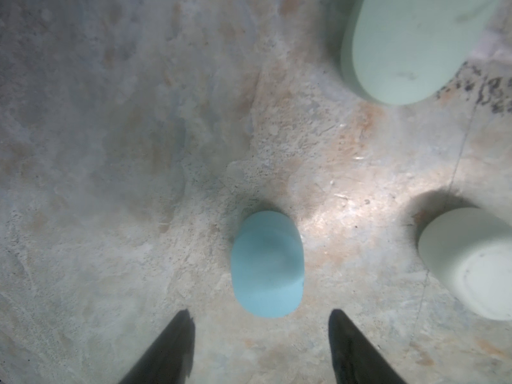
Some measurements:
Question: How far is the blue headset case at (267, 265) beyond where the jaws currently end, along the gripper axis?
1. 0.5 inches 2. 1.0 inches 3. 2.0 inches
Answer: 2.

